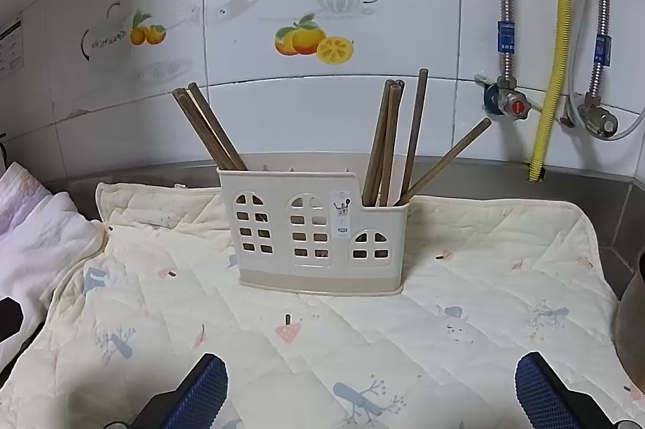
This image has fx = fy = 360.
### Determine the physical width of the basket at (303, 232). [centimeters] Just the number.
18.7

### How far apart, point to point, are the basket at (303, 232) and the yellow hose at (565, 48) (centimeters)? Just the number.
39.3

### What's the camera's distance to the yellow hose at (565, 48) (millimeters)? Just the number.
344

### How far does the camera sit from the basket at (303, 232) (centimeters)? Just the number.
36.0

